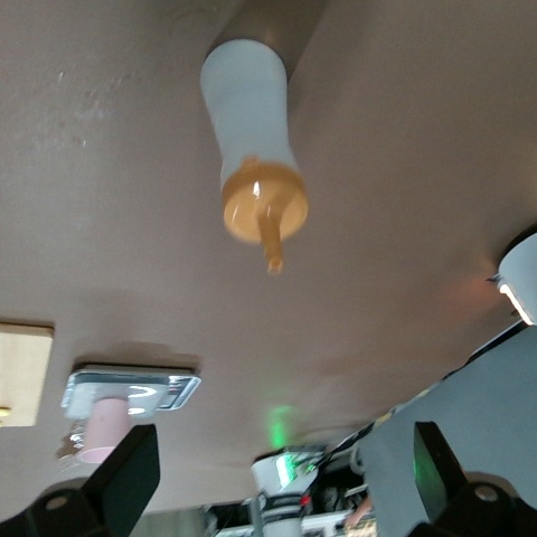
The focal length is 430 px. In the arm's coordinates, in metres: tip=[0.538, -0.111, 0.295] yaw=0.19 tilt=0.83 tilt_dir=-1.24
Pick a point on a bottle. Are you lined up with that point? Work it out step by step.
Bottle: at (247, 134)
Spot straight below the gripper: (240, 66)
Gap right in the image ~ -0.001 m
Gap up in the image ~ -0.009 m
Image right, in the arm's axes = (cos(yaw), sin(yaw)) = (cos(0.19), sin(0.19)) = (0.982, 0.189)
Image up, in the arm's axes = (-sin(yaw), cos(yaw)) = (-0.189, 0.982)
Move = gap right * image right + gap up * image up = -0.001 * (0.982, 0.189) + (-0.009) * (-0.189, 0.982) = (0.001, -0.009) m
Goal = tip + move = (0.538, -0.111) + (0.001, -0.009) = (0.539, -0.120) m
Distance to move = sqrt(0.001**2 + (-0.009)**2) = 0.009 m
Lined up (within 0.02 m)? 0.009 < 0.02, so yes
